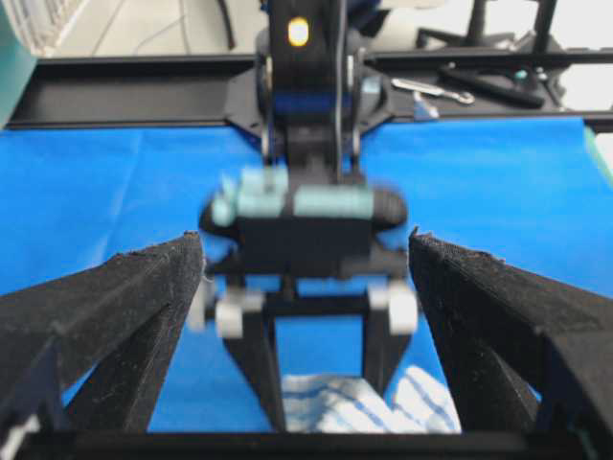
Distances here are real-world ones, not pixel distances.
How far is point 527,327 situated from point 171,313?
83 mm

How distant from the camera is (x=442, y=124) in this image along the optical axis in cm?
72.5

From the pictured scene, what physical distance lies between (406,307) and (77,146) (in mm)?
535

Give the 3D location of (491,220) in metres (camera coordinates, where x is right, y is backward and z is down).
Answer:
(0.192, -0.596, -0.005)

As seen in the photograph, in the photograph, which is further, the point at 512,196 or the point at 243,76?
the point at 243,76

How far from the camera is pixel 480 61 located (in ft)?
2.83

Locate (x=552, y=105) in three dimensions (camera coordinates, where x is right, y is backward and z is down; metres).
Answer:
(0.328, -0.777, -0.153)

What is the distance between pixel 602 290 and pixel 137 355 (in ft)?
1.60

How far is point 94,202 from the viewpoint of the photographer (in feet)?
2.08

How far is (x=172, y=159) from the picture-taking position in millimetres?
690

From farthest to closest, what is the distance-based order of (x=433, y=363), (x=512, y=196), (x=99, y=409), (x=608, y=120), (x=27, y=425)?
(x=608, y=120), (x=512, y=196), (x=433, y=363), (x=99, y=409), (x=27, y=425)

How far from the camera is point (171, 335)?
5.66 inches

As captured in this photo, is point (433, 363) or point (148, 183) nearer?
point (433, 363)

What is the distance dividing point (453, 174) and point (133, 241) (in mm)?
339

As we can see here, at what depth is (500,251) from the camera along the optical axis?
0.56m

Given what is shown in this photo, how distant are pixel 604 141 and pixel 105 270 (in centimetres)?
72.1

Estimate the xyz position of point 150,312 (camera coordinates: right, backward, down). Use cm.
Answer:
(-3.1, -12.9, 1.8)

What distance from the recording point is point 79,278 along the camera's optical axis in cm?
12.1

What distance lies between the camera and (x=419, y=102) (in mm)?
761

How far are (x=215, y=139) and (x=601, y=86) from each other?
0.52 metres

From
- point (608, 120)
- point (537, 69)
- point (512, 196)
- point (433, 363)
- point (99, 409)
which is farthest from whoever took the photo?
point (537, 69)

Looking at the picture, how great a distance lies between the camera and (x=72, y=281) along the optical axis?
0.12m
